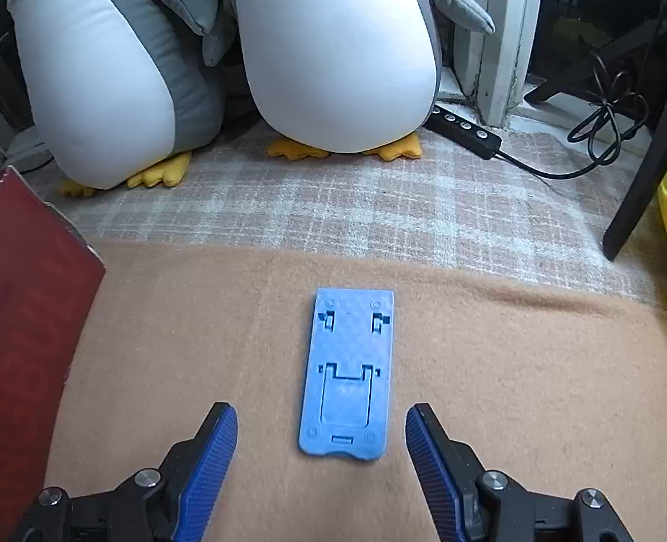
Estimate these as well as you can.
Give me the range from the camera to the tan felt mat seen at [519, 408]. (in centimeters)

13.5 centimeters.

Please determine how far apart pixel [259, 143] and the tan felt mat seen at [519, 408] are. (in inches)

9.7 inches.

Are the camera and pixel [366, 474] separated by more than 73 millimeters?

Yes.

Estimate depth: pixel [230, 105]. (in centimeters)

28.6 centimeters.

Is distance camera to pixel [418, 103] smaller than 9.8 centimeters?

No.

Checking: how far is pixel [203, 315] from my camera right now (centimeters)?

17.7 centimeters.

